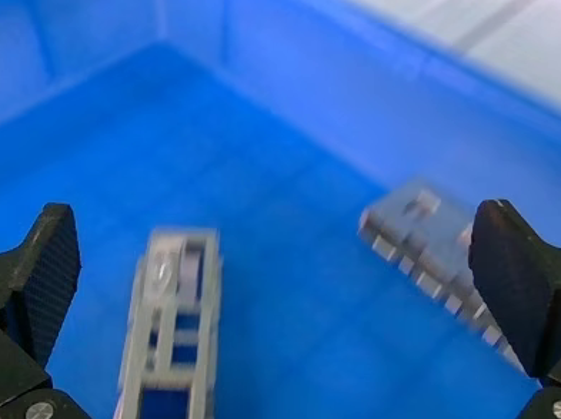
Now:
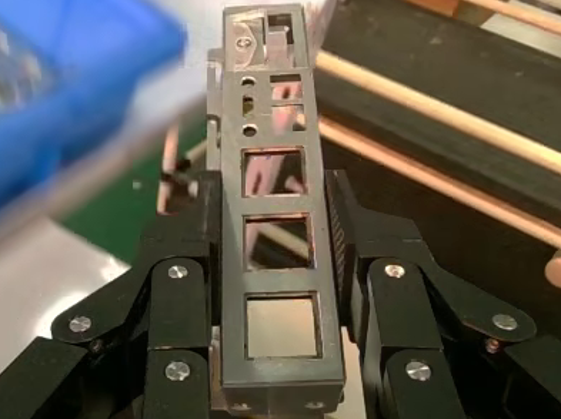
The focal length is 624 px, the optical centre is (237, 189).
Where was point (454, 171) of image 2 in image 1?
out of view
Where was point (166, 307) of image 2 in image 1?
on the gripper
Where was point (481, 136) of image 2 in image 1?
out of view
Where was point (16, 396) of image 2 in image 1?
on the gripper
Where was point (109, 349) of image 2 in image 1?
on the gripper
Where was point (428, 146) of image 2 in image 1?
out of view
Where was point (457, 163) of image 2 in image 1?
out of view
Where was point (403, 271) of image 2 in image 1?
on the gripper
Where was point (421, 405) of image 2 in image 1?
on the gripper
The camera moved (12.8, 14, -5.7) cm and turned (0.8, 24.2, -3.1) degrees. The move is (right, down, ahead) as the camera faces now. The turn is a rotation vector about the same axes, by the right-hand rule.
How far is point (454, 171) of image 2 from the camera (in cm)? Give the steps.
In image 1: out of view, so can't triangulate
Depth ≈ 94.6 cm
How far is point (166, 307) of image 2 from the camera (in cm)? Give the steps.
In image 1: it moves with the camera, so can't triangulate
Depth ≈ 11.2 cm
